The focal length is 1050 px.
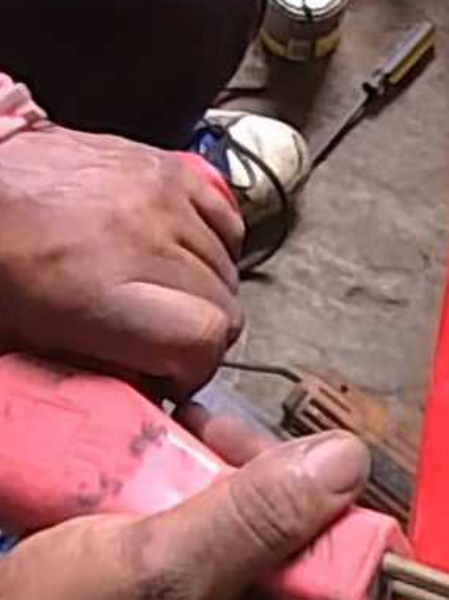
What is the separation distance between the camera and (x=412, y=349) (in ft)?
2.799

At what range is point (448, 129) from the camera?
906 mm

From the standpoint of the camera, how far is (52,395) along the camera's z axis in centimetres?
33.8

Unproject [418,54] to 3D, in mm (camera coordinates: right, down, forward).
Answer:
(169, -214, 904)

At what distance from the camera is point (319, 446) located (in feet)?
0.916

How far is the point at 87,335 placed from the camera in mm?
336

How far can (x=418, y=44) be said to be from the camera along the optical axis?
904mm

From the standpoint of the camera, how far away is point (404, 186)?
887mm

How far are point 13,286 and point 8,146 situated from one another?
5.4 cm

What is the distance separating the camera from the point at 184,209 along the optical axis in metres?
0.360

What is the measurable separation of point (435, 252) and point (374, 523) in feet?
2.010

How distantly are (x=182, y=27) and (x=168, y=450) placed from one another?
0.177 metres

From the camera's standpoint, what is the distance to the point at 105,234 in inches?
13.19

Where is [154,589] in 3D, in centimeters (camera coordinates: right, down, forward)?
(-1.7, 7.3, 26.8)

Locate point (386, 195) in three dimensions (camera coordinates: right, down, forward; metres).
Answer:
(0.138, -0.089, 0.884)
